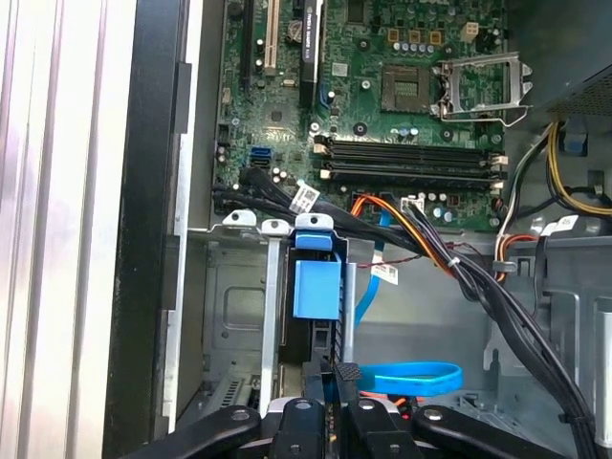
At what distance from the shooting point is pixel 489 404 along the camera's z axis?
1.046 feet

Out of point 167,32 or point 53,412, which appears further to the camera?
point 53,412

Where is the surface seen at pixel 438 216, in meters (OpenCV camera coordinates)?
(0.111, -0.015, 0.313)

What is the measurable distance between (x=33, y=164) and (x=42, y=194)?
28mm

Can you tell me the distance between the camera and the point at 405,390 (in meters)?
0.160

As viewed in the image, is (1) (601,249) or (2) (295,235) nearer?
(2) (295,235)

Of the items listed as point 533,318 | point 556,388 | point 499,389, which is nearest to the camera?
point 556,388

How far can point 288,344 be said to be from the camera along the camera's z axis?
0.176 metres

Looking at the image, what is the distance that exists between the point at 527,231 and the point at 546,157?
0.213ft

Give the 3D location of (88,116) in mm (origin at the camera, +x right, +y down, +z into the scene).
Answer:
(-192, -106, 333)

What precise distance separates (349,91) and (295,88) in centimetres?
4.7

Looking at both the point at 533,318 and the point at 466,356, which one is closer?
the point at 533,318

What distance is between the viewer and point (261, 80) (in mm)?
318

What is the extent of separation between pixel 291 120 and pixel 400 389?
233 millimetres

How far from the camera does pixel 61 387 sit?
317 millimetres

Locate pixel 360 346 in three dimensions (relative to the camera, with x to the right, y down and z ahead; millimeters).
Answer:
(49, 97, 330)

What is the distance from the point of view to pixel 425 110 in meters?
0.322

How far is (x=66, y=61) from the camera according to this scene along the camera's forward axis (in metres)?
0.336

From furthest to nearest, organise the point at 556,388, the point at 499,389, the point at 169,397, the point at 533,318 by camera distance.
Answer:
the point at 499,389
the point at 533,318
the point at 556,388
the point at 169,397

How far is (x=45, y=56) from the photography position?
13.22 inches

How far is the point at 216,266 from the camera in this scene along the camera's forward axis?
12.77 inches

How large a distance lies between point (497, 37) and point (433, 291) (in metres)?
0.228

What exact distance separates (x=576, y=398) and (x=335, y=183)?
8.31 inches
